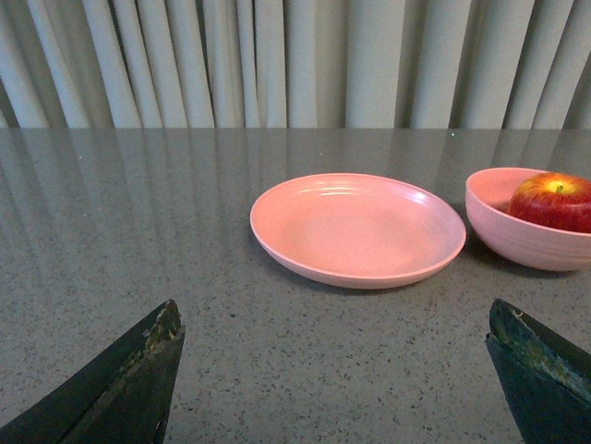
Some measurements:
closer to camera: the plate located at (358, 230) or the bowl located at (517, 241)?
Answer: bowl
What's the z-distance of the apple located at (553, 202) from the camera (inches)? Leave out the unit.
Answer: 11.8
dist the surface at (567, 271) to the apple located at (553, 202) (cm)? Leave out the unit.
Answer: 6.4
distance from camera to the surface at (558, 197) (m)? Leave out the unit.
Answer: 0.300
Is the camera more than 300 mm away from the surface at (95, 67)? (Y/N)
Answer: Y
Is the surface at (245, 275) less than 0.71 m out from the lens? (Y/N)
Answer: Y
